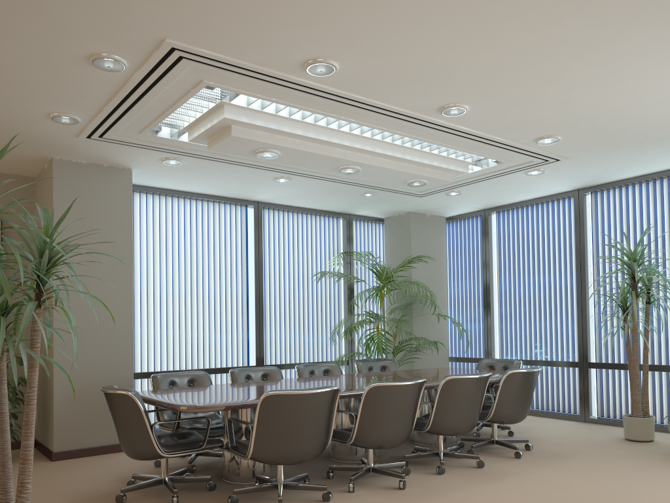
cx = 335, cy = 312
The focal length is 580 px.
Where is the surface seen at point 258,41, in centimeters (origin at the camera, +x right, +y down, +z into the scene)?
(-47, -167, 355)

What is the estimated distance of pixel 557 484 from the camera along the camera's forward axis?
458 centimetres

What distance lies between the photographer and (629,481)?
464 cm

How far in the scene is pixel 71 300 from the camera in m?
5.87

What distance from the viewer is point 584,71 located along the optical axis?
4.05 meters

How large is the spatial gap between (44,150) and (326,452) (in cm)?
408

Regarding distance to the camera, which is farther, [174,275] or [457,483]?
[174,275]

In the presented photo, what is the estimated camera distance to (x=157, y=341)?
23.5ft

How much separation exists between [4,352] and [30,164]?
14.8ft

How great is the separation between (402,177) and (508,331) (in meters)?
3.50

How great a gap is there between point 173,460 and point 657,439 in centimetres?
517

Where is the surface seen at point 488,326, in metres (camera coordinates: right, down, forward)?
(2.31, 0.20, 8.70)

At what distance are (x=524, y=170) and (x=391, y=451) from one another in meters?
3.48

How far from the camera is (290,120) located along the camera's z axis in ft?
16.1

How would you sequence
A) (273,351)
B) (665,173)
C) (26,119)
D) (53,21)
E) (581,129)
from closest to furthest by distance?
(53,21) → (26,119) → (581,129) → (665,173) → (273,351)

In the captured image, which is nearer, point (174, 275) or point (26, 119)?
point (26, 119)

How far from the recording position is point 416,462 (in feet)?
17.9

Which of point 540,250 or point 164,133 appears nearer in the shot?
point 164,133

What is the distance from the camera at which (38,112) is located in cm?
464

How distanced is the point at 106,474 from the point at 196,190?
368 centimetres

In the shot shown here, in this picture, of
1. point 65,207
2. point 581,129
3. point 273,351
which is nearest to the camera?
point 581,129

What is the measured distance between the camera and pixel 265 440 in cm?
397

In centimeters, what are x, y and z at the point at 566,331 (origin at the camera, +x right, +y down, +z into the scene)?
(315, 25, 786)
